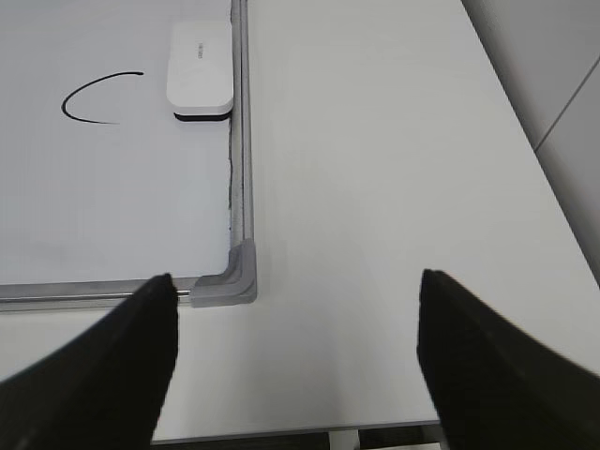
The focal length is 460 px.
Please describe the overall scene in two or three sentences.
A whiteboard with a grey frame and a rounded grey corner lies on a white tabletop, extending beyond the left side of the view. A white, rounded rectangular object with a dark underside rests on the board, near a curved black line. Two dark gripper fingers are visible at the lower edges of the image, and the rest of the tabletop is clear.
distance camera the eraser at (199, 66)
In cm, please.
approximately 44.4 cm
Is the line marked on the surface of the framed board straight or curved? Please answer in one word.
Curved
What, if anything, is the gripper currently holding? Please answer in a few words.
Nothing; the gripper is empty.
